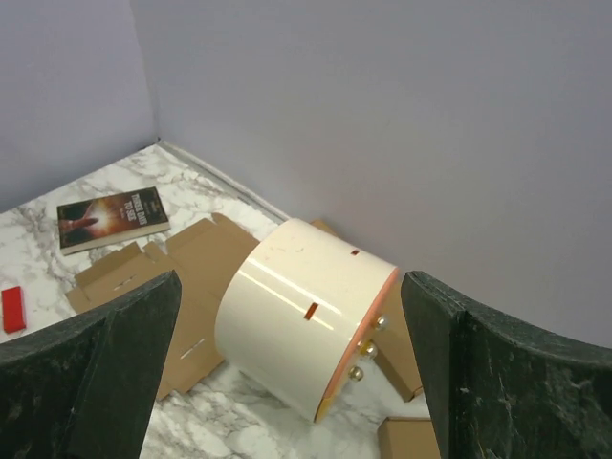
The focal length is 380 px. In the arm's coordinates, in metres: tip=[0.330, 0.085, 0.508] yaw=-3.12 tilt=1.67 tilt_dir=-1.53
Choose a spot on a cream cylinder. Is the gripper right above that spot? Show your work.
Cream cylinder: at (298, 315)
Where the gripper would land: below the image
Error right in the image ~ 0.032 m
Error up in the image ~ 0.150 m
Image right, in the arm's axes = (cos(yaw), sin(yaw)) = (cos(-3.12), sin(-3.12)) = (-1.000, -0.022)
Image up, in the arm's axes = (-sin(yaw), cos(yaw)) = (0.022, -1.000)
Move = error right * image right + error up * image up = 0.032 * (-1.000, -0.022) + 0.150 * (0.022, -1.000) = (-0.029, -0.151) m
Target = tip + move = (0.330, 0.085) + (-0.029, -0.151) = (0.301, -0.066) m
Distance to move = sqrt((-0.029)**2 + (-0.151)**2) = 0.154 m
Lined up (within 0.02 m)? 0.154 >= 0.02, so no
